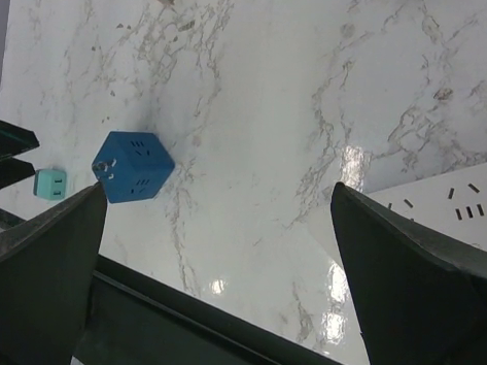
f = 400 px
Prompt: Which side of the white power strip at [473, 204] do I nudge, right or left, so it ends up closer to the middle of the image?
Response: Right

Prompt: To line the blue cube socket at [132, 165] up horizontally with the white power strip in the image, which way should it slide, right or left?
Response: Right

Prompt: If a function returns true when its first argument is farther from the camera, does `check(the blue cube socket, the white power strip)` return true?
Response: Yes

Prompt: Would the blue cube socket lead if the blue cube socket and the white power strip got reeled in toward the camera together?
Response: No

